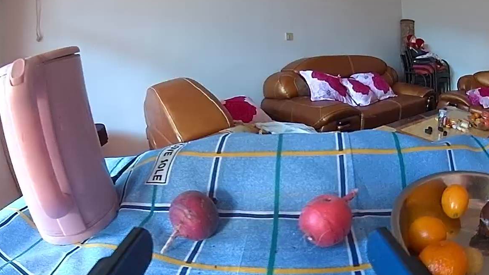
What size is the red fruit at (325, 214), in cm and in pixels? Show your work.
Actual span ≈ 4.9 cm
Edge pixels: (321, 246), (329, 194)
Span in the image = √((329 - 321)² + (246 - 194)²) = 53 px
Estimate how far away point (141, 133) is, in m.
2.22
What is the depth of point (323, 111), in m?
2.02
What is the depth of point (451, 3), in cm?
267.3
